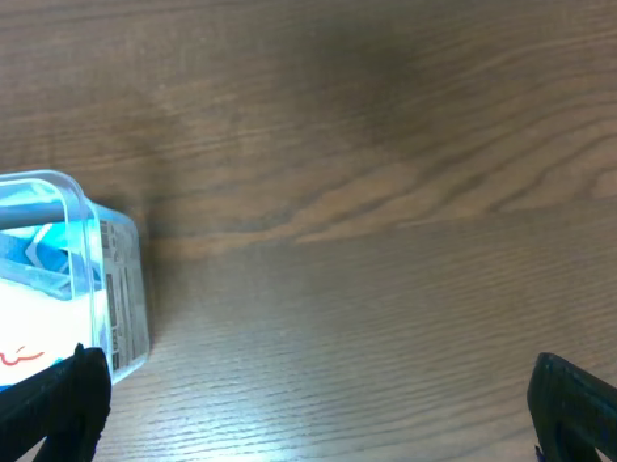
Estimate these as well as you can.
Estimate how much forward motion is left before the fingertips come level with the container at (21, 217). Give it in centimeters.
Approx. 17.8 centimeters.
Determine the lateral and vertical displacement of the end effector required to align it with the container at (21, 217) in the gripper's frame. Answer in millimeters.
Move 193 millimeters to the left and 35 millimeters down.
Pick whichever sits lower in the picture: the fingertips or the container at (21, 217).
The fingertips are lower in the picture.
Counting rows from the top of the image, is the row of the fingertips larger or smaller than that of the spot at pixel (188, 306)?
The row number is larger for the fingertips.
